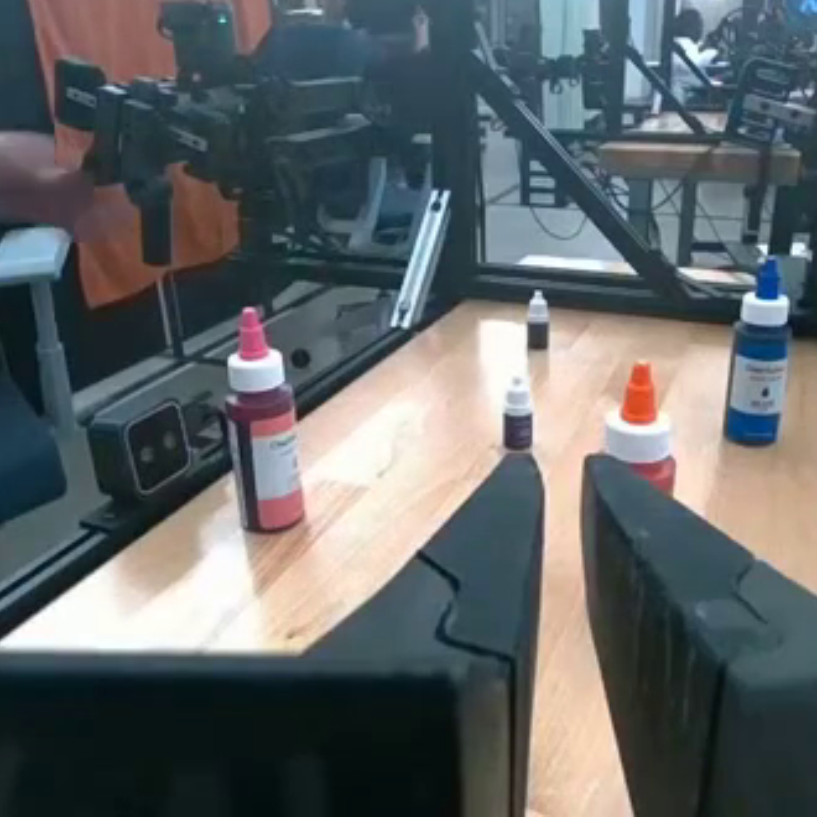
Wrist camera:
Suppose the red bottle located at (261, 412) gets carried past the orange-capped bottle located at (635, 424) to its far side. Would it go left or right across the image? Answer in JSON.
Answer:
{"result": "right"}
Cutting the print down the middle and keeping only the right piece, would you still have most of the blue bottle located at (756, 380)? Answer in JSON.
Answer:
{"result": "yes"}
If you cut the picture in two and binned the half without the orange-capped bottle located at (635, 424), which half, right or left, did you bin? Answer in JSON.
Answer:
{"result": "left"}
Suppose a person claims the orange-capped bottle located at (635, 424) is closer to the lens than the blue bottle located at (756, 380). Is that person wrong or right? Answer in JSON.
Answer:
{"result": "right"}
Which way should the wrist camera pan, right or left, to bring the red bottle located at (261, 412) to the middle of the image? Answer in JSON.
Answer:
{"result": "left"}
